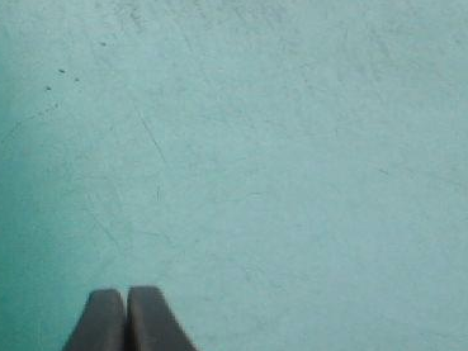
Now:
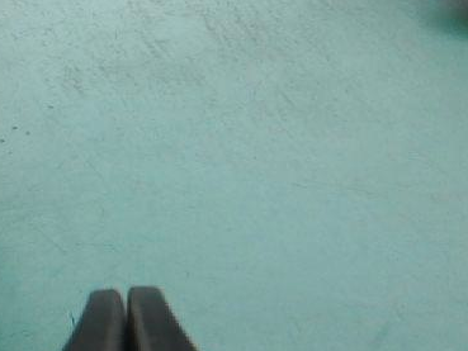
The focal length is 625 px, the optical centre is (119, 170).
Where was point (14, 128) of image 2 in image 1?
[61, 72]
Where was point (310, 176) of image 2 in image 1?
[399, 160]
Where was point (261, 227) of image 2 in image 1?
[336, 225]
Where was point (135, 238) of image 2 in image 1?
[192, 229]
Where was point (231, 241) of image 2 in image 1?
[299, 241]
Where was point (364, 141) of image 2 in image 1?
out of view
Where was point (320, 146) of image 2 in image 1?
[416, 119]
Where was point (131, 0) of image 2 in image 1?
out of view
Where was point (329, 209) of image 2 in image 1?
[416, 207]
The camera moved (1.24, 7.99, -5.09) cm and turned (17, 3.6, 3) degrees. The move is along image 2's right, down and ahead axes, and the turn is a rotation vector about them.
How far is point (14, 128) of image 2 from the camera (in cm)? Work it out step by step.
Same point in image 1: (61, 72)
Lens distortion: small
With the camera's turn undone = (61, 72) rotated by (-17, -3.6, -3) degrees = (21, 263)
Parallax in y = 263 - 128 = 135 px
Pixels from centre = 263 - 170 = 93 px
Depth = (focal length * move down - pixels from centre * move ahead) / parallax = (625 * 7.99 - 93 * (-5.09)) / 135 = (4993.75 - (-473.37)) / 135 = 5467.12 / 135 = 40.5 cm
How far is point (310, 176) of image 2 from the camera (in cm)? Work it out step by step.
Same point in image 1: (399, 160)
Lens distortion: small
With the camera's turn undone = (399, 160) rotated by (-17, -3.6, -3) degrees = (366, 334)
Parallax in y = 334 - 176 = 158 px
Pixels from centre = 334 - 170 = 164 px
Depth = (focal length * move down - pixels from centre * move ahead) / parallax = (625 * 7.99 - 164 * (-5.09)) / 158 = (4993.75 - (-834.76)) / 158 = 5828.51 / 158 = 36.9 cm
